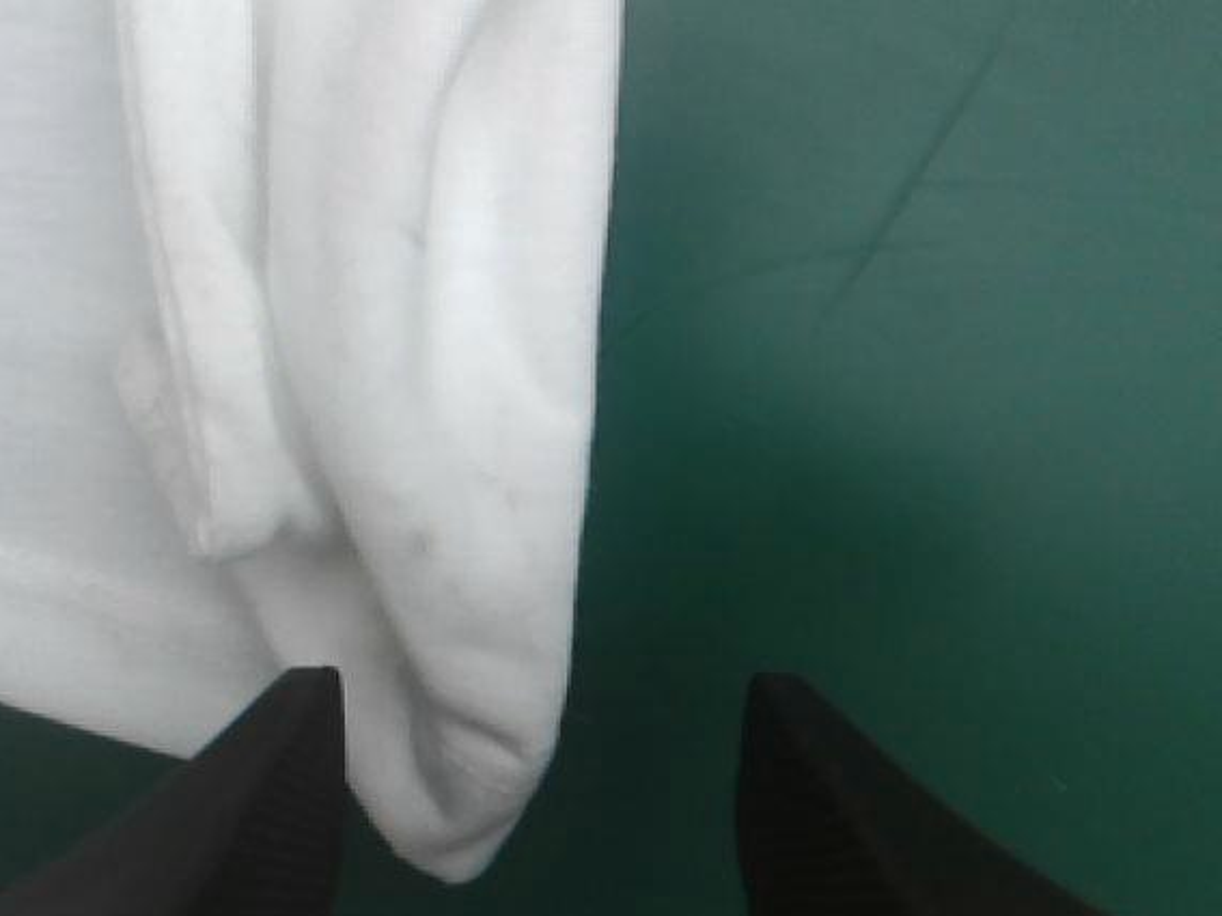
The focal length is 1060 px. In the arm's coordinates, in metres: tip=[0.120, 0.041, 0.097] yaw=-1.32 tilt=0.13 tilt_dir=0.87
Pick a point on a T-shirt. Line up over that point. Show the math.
T-shirt: at (425, 542)
Where the gripper would land: (542, 739)
Offset right in the picture ≈ -0.013 m
Offset up in the picture ≈ 0.025 m
Picture right, in the arm's axes = (cos(yaw), sin(yaw)) = (cos(-1.32), sin(-1.32)) = (0.248, -0.969)
Picture up, in the arm's axes = (-sin(yaw), cos(yaw)) = (0.969, 0.248)
Move = offset right × picture right + offset up × picture up = -0.013 × (0.248, -0.969) + 0.025 × (0.969, 0.248) = (0.021, 0.019) m
Target = tip + move = (0.120, 0.041) + (0.021, 0.019) = (0.141, 0.060) m
Distance to move = √(0.021² + 0.019²) = 0.028 m
Already lined up (within 0.02 m)? 0.028 ≥ 0.02, so no
